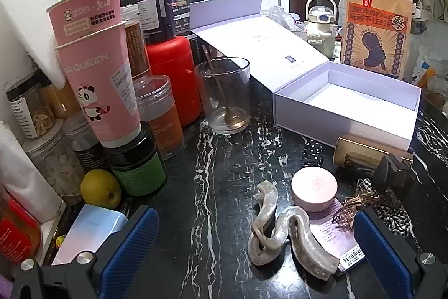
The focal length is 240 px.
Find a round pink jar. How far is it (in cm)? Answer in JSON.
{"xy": [313, 189], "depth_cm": 23.4}
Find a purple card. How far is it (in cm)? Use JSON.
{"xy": [332, 235], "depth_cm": 21.0}
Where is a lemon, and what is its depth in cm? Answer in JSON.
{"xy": [100, 189], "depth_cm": 23.6}
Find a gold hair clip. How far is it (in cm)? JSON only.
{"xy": [357, 202], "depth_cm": 21.8}
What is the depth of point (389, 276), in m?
0.067
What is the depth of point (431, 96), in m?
1.537
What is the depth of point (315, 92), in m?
0.488
